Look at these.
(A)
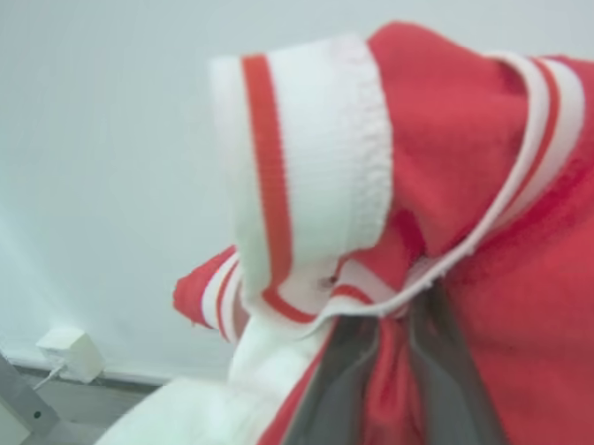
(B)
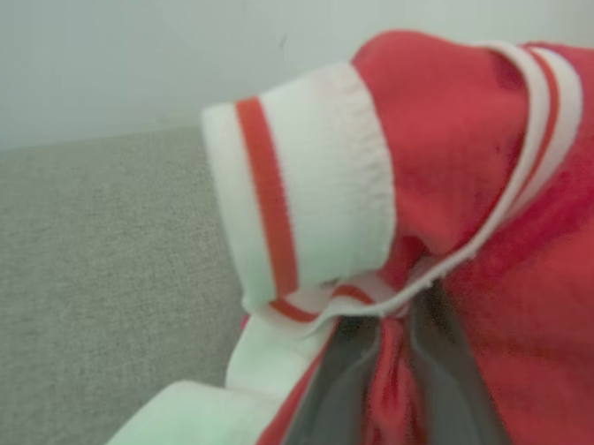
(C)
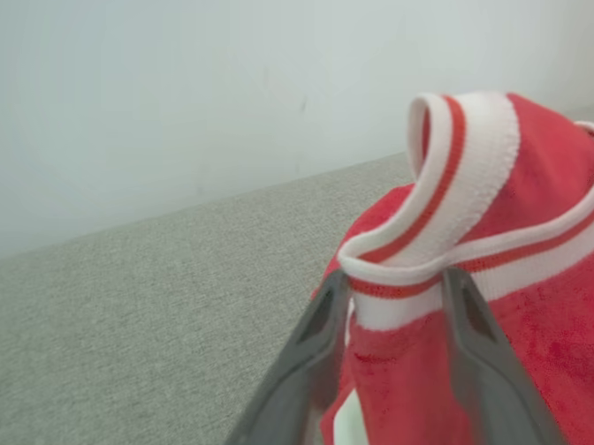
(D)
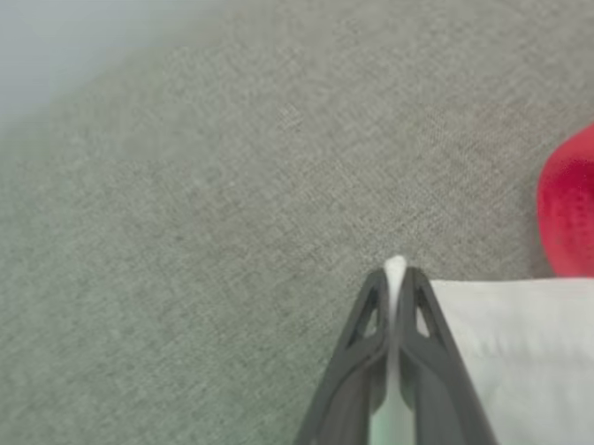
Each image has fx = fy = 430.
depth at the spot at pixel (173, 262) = 5.1 inches
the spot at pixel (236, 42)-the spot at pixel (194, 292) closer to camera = The spot at pixel (194, 292)
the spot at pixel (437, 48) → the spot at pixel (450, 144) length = 1.7 inches
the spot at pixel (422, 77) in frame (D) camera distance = 5.5 inches
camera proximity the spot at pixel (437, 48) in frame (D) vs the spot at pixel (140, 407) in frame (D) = The spot at pixel (140, 407) in frame (D)
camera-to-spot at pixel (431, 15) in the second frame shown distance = 18.6 inches
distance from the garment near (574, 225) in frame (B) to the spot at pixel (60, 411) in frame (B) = 6.2 inches
